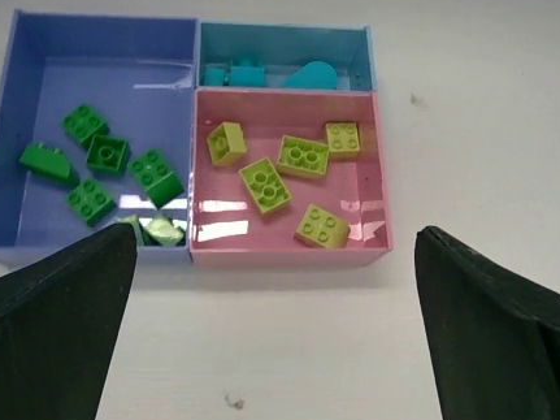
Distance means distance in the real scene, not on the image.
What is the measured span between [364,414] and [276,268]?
0.148 m

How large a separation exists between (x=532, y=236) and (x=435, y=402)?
195mm

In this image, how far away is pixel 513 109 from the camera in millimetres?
558

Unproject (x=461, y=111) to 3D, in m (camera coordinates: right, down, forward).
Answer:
(0.201, -0.109, 0.551)

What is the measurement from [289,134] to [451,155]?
0.175 meters

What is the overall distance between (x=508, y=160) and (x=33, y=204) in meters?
0.481

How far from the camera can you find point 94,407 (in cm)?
12.5

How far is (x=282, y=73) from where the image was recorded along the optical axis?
0.538 m

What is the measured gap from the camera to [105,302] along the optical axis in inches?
5.09

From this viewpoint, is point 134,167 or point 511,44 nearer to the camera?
point 134,167

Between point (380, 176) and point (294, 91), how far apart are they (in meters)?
0.109

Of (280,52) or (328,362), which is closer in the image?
(328,362)

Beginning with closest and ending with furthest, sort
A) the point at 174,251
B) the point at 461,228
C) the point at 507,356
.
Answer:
the point at 507,356
the point at 174,251
the point at 461,228

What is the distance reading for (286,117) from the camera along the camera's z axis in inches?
19.64

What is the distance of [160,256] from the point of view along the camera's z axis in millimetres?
436

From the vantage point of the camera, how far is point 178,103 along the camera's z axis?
0.516 meters

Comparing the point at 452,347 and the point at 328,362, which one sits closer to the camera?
the point at 452,347

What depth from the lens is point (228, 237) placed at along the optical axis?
0.480m

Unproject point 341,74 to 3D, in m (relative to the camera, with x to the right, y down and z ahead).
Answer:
(0.067, -0.147, 0.544)

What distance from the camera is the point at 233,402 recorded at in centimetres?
44.2

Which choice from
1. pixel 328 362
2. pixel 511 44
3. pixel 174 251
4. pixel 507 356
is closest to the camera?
pixel 507 356

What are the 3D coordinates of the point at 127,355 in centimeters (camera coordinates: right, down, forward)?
(-13.1, 12.5, 44.6)

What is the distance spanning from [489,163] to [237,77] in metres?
0.281
